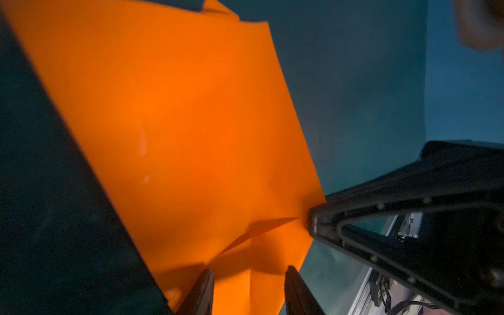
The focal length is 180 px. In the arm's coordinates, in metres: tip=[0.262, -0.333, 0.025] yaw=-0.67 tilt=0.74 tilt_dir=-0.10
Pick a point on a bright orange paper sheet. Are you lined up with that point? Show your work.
Bright orange paper sheet: at (163, 82)
Where the gripper would land if it went straight down: (233, 258)
Gap right in the image ≈ -0.036 m
Gap up in the image ≈ 0.085 m
Image right, in the arm's axes = (cos(yaw), sin(yaw)) = (cos(-0.67), sin(-0.67)) = (0.784, -0.621)
Image up, in the arm's axes = (-sin(yaw), cos(yaw)) = (0.621, 0.784)
Move = gap right × image right + gap up × image up = -0.036 × (0.784, -0.621) + 0.085 × (0.621, 0.784) = (0.025, 0.089) m
Goal = tip + move = (0.262, -0.333) + (0.025, 0.089) = (0.287, -0.244) m
Distance to move = √(0.025² + 0.089²) = 0.092 m
Lined up (within 0.02 m)? 0.092 ≥ 0.02, so no
